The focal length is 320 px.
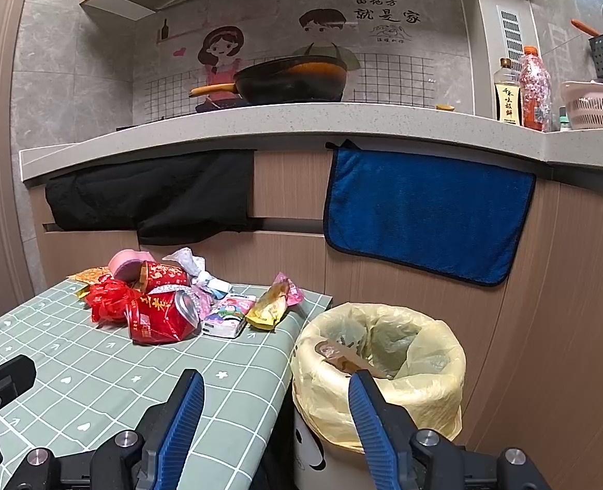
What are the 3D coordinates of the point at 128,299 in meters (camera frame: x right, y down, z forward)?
(-0.275, 0.080, 0.449)

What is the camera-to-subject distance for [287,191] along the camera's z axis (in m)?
0.587

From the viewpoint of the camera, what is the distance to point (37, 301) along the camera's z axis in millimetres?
514

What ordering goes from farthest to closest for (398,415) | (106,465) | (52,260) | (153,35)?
(153,35)
(52,260)
(398,415)
(106,465)

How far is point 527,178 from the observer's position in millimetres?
468

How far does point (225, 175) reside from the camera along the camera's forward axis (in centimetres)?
58.8

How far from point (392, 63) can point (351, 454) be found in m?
1.133

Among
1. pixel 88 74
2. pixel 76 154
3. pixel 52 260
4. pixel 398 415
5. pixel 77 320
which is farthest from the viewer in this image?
pixel 88 74

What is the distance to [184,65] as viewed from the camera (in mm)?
1125

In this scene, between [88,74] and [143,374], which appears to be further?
[88,74]

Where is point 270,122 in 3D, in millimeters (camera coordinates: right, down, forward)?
(-50, -218, 536)

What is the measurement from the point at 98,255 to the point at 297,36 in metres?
1.004

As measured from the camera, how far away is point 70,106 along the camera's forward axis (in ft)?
2.884

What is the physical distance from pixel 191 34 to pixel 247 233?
104.7cm

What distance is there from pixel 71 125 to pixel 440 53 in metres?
1.344

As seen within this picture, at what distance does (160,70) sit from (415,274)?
51.15 inches

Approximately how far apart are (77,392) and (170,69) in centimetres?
130.4

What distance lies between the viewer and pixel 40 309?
48.3cm

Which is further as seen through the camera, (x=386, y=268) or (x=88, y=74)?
(x=88, y=74)

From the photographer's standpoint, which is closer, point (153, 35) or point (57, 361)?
point (57, 361)

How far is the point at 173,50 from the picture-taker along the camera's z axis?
1.112m

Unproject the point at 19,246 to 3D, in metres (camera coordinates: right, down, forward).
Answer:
(-0.896, -0.040, 0.731)

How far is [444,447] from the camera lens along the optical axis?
0.214 ft
